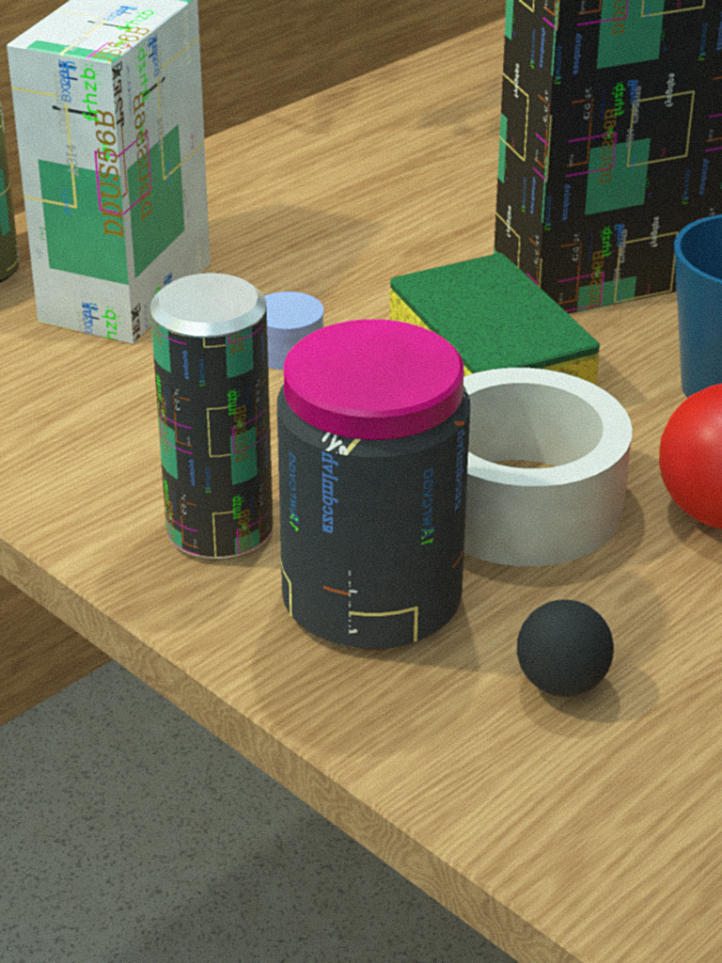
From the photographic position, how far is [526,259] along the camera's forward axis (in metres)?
1.093

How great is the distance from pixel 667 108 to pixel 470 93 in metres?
0.330

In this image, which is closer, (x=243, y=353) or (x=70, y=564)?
(x=243, y=353)

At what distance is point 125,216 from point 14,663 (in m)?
0.846

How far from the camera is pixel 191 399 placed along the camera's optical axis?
2.812ft

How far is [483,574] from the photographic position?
0.907 metres

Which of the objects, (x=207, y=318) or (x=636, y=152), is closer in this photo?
(x=207, y=318)

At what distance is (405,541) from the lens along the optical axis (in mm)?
821

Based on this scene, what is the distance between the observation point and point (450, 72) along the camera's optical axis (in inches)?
54.63

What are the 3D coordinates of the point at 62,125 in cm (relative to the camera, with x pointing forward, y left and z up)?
(101.0, 16.0, 19.1)

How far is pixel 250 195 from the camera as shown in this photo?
1.228 m

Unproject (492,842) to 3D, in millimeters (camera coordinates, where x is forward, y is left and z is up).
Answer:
(765, -53, -147)

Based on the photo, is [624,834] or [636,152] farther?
[636,152]

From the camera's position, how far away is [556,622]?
81.4 cm

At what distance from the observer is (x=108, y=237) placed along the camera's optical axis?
3.413 ft

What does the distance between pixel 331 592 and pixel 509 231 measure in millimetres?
348

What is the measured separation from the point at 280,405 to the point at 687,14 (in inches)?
14.39
